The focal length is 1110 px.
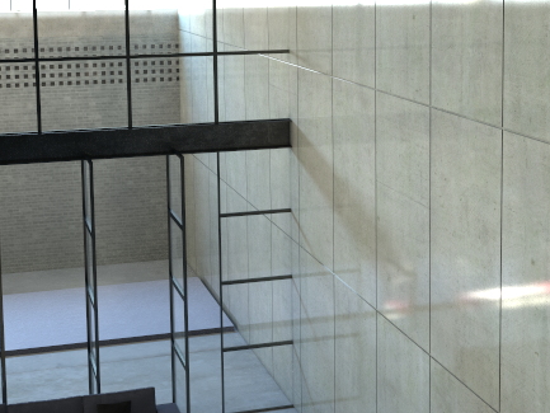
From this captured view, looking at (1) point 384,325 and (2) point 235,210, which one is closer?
(1) point 384,325

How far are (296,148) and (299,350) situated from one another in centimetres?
264

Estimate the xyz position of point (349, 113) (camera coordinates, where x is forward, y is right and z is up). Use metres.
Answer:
(11.93, 0.81, 1.00)

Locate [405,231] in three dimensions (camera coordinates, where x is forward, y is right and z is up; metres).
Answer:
(10.60, 1.24, -0.24)

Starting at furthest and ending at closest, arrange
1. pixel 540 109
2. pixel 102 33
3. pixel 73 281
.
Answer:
1. pixel 73 281
2. pixel 102 33
3. pixel 540 109

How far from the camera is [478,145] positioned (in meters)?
8.90

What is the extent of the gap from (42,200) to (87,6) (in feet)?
29.0

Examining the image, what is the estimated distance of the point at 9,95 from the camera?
13297 millimetres

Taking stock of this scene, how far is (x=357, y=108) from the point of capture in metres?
11.7

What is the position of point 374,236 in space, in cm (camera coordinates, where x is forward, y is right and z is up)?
(1149, 102, -31)

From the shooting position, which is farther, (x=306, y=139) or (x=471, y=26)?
(x=306, y=139)

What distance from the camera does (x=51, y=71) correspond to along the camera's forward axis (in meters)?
13.4

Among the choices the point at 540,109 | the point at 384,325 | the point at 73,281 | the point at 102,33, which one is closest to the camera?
the point at 540,109

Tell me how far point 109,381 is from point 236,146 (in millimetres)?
4188

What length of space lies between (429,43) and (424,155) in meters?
1.02

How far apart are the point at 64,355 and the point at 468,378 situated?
360 inches

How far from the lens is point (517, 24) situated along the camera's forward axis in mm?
8064

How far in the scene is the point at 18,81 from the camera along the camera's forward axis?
13.3m

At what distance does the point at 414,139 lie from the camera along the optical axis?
10198mm

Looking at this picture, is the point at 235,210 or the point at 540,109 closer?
the point at 540,109

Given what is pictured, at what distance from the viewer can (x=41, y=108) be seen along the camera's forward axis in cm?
1343

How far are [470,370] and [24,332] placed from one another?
33.7 ft

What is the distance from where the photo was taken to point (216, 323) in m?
18.2
